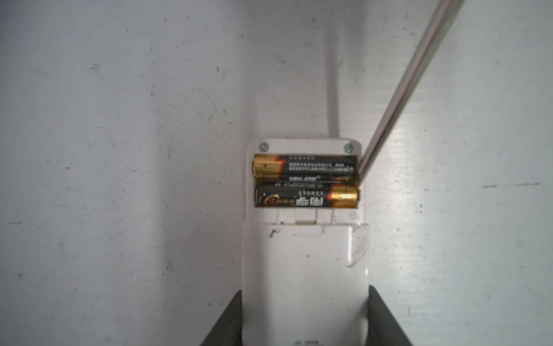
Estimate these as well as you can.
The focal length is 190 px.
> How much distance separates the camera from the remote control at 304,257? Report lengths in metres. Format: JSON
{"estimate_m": 0.078}
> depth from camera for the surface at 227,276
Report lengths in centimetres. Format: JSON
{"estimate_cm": 10.3}
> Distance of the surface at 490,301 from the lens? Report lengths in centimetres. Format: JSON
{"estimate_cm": 9.3}
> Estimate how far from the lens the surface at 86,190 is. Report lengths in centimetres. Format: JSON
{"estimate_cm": 11.1}
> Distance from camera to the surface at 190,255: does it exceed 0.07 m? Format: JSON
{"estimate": true}
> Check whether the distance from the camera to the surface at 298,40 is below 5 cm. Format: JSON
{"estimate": false}
